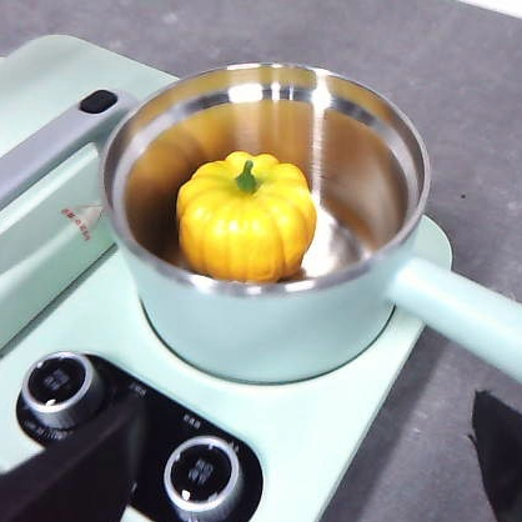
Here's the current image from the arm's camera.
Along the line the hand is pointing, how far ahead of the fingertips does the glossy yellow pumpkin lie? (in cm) About 18.8 cm.
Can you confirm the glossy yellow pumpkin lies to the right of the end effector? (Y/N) N.
